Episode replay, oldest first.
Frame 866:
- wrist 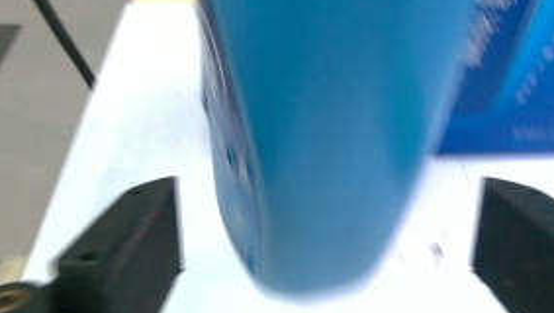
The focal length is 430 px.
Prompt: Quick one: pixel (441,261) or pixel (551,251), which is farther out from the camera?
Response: Pixel (441,261).

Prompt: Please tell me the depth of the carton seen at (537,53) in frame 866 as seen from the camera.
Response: 0.258 m.

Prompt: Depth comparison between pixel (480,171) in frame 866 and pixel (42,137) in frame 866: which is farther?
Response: Pixel (42,137) in frame 866.

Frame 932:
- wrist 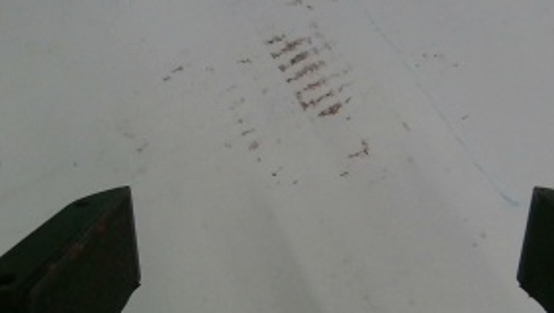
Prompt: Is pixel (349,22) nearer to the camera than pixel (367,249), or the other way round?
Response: Pixel (367,249).

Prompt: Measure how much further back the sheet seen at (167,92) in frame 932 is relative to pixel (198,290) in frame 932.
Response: 0.054 m.

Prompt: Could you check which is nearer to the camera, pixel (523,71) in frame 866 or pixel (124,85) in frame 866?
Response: Pixel (523,71) in frame 866.

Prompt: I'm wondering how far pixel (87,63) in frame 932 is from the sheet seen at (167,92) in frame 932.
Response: 0.061 m.

